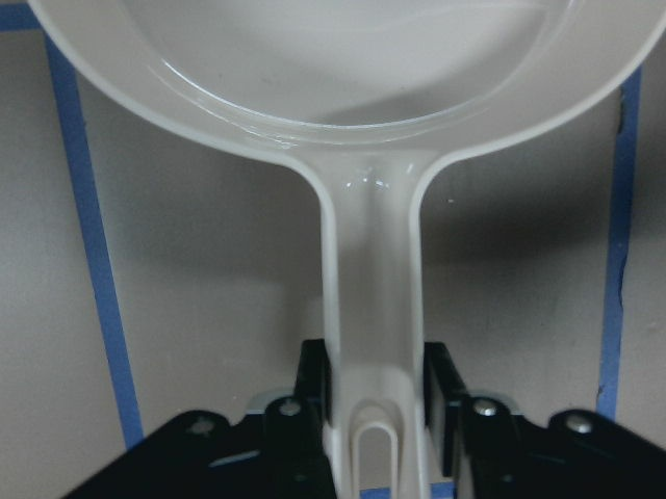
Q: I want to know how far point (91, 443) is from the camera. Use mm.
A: Roughly 236 mm.
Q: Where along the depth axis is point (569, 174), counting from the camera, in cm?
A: Roughly 21.9 cm.
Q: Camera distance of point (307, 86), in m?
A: Roughly 0.201 m.
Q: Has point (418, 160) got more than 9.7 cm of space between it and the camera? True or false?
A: True.
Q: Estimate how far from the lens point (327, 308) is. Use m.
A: Roughly 0.157 m.
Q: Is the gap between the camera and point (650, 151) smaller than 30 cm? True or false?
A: True.
